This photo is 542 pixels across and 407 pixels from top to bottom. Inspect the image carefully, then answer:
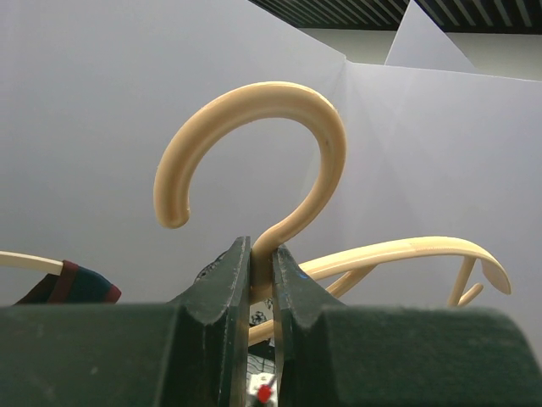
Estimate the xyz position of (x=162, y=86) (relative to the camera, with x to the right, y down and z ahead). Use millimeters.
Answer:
(-222, -262, 719)

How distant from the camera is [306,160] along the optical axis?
108.8cm

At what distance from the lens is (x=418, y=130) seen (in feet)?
2.746

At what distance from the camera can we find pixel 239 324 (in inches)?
3.21

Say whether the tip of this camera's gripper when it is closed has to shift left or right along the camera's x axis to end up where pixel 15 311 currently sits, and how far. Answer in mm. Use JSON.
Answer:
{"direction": "left", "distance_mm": 24}

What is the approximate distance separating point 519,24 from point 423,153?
10.453 ft

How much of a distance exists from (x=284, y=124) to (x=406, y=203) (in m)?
0.406

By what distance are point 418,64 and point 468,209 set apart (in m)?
0.794

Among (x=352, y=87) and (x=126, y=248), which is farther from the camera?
(x=352, y=87)

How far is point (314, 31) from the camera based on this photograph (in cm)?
429.5

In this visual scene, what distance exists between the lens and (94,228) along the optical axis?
0.741m

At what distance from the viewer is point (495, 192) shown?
0.710 metres

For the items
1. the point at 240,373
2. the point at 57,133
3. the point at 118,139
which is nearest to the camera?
the point at 240,373

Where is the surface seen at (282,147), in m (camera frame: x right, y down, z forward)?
(0.055, -0.177, 1.004)

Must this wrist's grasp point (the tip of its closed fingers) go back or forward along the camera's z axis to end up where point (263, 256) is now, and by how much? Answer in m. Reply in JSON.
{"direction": "back", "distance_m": 0.020}

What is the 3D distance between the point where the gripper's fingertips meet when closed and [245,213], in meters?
0.864

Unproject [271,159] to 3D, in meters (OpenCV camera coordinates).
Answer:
(0.021, -0.140, 0.998)

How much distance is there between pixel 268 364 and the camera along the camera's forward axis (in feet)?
3.413

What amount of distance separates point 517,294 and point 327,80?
28.85 inches

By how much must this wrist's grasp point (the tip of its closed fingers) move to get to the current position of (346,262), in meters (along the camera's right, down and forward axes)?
(0.041, 0.009, 0.011)

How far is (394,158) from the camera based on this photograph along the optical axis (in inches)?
34.86

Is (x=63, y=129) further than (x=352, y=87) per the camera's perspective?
No

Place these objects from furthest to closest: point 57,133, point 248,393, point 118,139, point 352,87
point 352,87
point 118,139
point 57,133
point 248,393

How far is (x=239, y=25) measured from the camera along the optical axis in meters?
0.778

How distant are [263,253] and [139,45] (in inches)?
26.86

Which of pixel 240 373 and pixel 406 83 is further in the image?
pixel 406 83

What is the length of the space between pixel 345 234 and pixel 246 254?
913 millimetres
